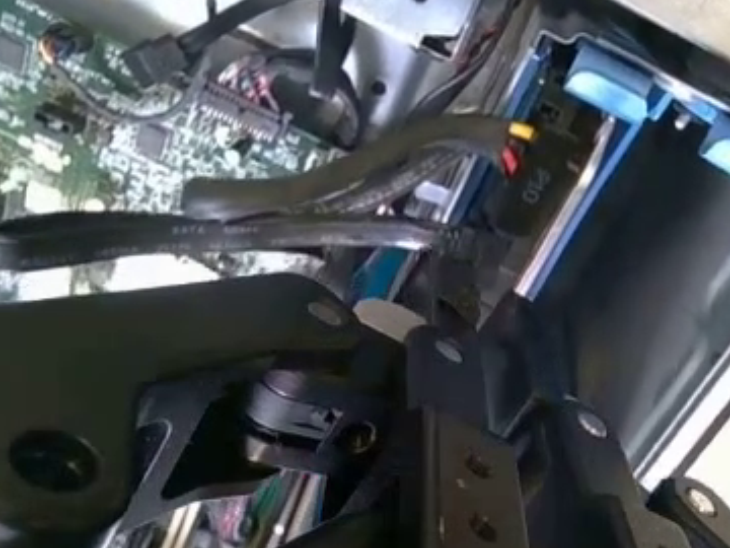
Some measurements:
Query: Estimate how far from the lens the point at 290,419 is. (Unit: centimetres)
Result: 10.9 centimeters
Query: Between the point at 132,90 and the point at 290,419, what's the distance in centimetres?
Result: 24.0 centimeters
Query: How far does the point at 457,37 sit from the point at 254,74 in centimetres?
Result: 10.9 centimeters
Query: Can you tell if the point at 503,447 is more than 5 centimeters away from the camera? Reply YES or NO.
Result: YES
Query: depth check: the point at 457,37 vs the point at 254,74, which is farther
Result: The point at 254,74
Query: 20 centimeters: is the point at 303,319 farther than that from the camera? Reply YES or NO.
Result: NO
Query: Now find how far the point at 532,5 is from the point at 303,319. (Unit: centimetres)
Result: 12.2 centimeters
